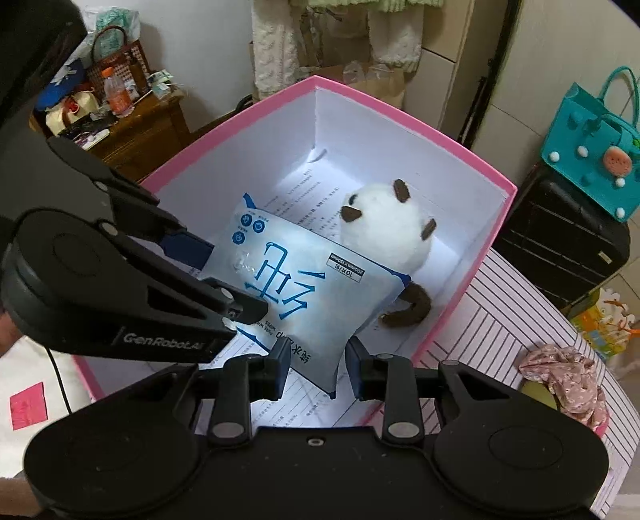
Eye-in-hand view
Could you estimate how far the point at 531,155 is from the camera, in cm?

65.6 cm

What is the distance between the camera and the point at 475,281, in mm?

258 mm

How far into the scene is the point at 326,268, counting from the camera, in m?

0.162 m

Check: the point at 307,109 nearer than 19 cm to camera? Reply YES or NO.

NO

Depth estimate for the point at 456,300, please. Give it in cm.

14.4 cm

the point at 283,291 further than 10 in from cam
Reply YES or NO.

NO

